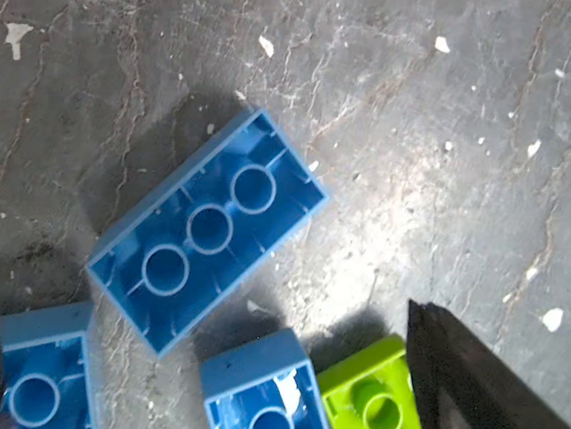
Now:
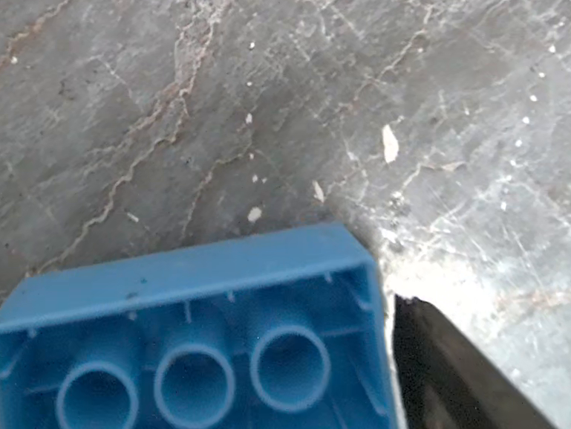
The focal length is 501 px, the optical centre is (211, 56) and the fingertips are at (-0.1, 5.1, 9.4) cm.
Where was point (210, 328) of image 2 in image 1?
[207, 193]
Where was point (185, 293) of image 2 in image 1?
[180, 183]
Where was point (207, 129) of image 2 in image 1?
[160, 96]
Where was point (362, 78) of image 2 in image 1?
[233, 17]
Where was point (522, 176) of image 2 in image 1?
[348, 22]
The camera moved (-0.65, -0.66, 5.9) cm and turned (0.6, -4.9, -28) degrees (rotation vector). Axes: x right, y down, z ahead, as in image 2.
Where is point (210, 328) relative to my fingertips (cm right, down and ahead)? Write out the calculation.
Same point in image 1: (207, 193)
Lens distortion: small
Corrected for the turn = (207, 193) rotated by (-0.6, 4.9, 28) degrees = (183, 190)
Disparity in y = 190 - 328 = -138 px
Pixels from centre = 190 - 56 = 134 px
Depth = (focal length * move down - pixels from centre * move ahead) / disparity = (501 * (-0.66) - 134 * 5.9) / (-138) = (-330.66 - 790.6) / (-138) = -1121.26 / (-138) = 8.1 cm
Right of the camera ~ 0.0 cm
Down from the camera ~ 4.1 cm
Offset = (right, down, depth) - fingertips = (0.0, 4.1, 8.1) - (-0.1, 5.1, 9.4) = (0.1, -1.0, -1.3) cm
Between the fingers? maybe
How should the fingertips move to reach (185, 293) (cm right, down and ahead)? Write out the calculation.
Same point in image 1: (180, 183)
Lens distortion: small
Corrected for the turn = (180, 183) rotated by (-0.6, 4.9, 28) degrees = (164, 168)
Disparity in y = 168 - 293 = -125 px
Pixels from centre = 168 - 56 = 112 px
Depth = (focal length * move down - pixels from centre * move ahead) / disparity = (501 * (-0.66) - 112 * 5.9) / (-125) = (-330.66 - 660.8) / (-125) = -991.46 / (-125) = 7.9 cm
Right of the camera ~ -0.4 cm
Down from the camera ~ 3.5 cm
Offset = (right, down, depth) - fingertips = (-0.4, 3.5, 7.9) - (-0.1, 5.1, 9.4) = (-0.3, -1.6, -1.5) cm
Between the fingers? no
